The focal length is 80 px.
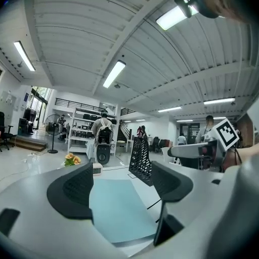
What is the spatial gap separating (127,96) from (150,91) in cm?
119.2

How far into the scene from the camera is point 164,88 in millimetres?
2301

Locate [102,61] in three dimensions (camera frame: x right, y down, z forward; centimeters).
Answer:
(-65.9, -177.0, 148.9)

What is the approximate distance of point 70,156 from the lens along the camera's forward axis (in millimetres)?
387

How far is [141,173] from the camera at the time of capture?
518 millimetres

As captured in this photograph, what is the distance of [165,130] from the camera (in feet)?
16.82

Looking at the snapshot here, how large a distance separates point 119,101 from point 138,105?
1.24m

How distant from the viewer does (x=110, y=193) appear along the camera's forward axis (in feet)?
0.94

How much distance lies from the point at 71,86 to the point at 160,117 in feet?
18.86

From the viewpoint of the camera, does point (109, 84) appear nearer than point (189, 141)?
Yes

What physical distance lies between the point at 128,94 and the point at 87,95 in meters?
1.92

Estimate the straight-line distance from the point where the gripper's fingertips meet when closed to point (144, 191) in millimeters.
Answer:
440

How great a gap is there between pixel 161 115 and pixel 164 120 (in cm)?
41.8

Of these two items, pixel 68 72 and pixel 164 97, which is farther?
pixel 164 97

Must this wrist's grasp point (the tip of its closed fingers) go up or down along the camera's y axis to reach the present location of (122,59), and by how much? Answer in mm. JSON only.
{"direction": "up", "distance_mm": 1772}

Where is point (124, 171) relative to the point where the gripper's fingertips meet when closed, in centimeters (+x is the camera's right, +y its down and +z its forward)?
(-3.7, 31.8, 50.2)

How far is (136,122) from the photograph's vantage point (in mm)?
6073

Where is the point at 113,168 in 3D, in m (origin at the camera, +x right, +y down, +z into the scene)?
(-0.144, 0.355, 0.635)

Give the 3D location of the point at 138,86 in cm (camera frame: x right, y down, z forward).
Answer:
(36.7, -160.7, 259.9)

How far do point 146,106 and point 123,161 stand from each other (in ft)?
10.94

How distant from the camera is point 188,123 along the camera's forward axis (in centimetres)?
530.6

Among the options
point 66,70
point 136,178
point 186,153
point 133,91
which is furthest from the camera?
point 133,91

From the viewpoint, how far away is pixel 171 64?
1394mm

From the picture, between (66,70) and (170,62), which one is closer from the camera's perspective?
(170,62)

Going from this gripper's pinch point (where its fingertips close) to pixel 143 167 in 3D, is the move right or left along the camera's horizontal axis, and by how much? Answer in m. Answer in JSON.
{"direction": "right", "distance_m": 0.103}

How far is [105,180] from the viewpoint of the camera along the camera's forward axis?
14.71 inches

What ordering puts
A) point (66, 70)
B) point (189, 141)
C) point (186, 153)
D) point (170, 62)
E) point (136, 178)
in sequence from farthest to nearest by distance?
point (189, 141) > point (66, 70) > point (170, 62) > point (136, 178) > point (186, 153)
